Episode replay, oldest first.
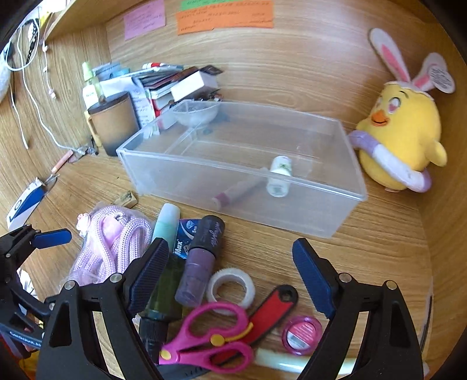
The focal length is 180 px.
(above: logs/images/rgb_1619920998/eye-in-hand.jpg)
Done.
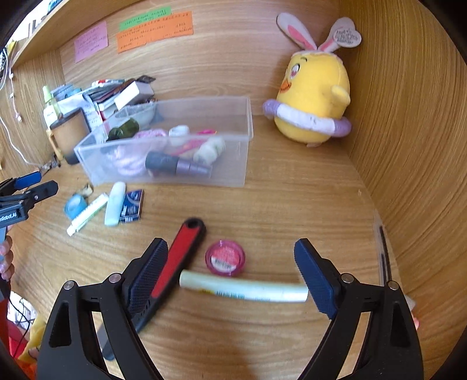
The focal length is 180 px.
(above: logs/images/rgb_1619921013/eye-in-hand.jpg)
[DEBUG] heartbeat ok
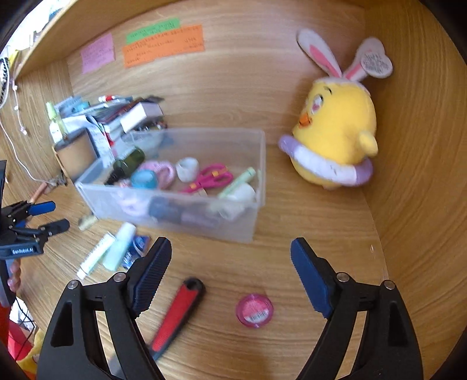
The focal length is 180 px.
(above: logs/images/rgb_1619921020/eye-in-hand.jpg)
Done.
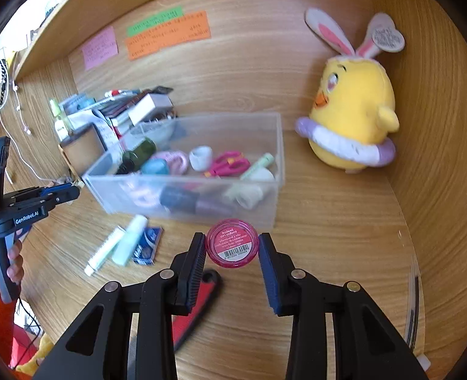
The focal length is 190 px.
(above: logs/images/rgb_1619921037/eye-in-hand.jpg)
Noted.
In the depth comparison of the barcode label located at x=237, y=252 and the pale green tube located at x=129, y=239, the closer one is the barcode label.
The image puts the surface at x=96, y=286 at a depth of 15.9 cm.
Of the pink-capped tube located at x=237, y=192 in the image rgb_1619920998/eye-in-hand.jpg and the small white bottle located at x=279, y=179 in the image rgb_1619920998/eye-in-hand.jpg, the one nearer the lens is the small white bottle.
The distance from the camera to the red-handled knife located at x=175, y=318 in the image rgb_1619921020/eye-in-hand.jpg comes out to 13.4 cm.
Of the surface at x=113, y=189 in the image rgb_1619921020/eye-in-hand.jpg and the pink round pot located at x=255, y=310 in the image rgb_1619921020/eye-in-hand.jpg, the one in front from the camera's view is the pink round pot located at x=255, y=310 in the image rgb_1619921020/eye-in-hand.jpg.
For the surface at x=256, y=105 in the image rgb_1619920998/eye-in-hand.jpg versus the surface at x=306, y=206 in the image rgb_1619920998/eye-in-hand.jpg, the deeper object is the surface at x=256, y=105 in the image rgb_1619920998/eye-in-hand.jpg.
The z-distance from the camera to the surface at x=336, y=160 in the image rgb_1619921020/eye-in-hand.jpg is 20.1 cm.
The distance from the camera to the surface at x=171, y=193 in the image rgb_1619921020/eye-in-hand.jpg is 17.2 cm.
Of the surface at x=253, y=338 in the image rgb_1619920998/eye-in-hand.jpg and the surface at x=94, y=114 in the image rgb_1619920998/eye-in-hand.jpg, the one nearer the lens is the surface at x=253, y=338 in the image rgb_1619920998/eye-in-hand.jpg.
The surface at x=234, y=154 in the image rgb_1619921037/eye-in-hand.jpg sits 30.7 cm from the camera.
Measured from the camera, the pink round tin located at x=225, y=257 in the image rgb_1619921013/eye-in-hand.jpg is 15.2 cm away.
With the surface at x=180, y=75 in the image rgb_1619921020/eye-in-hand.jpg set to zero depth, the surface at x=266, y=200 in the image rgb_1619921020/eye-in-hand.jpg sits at -5.2 cm.
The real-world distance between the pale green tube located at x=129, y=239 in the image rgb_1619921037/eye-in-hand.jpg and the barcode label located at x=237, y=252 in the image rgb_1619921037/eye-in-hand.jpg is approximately 15.4 cm.
